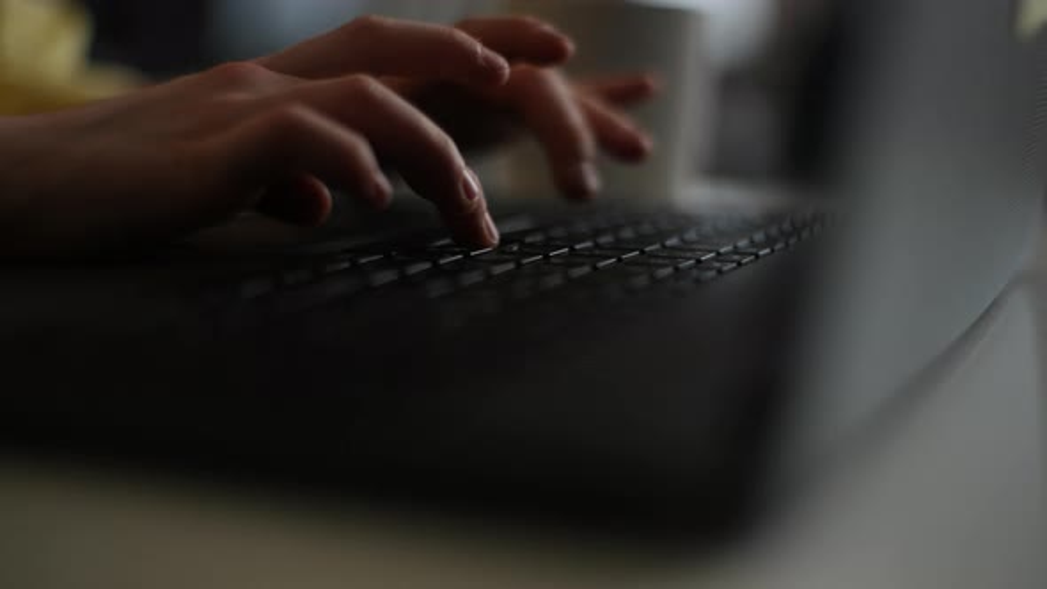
Question: Which is nearer to the camera, would you say: the spot at column 183, row 456 or the spot at column 62, row 144? Answer in JSON.
Answer: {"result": "spot at column 183, row 456"}

Question: Which is nearer to the camera, would you say: the spot at column 737, row 479 or the spot at column 110, row 190? Answer in JSON.
Answer: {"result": "spot at column 737, row 479"}

Question: Distance of the spot at column 62, row 144 relative to the black laptop keyboard located at column 533, row 259 in mm? Answer in JSON.
Answer: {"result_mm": 158}

Question: Calculate the distance from the spot at column 183, row 456 to the spot at column 737, row 479. Answer in mm. Answer in JSON.
Answer: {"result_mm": 112}

Question: Guess how far the black laptop keyboard is from the lens. Answer in mm. Answer in JSON.
Answer: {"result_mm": 486}

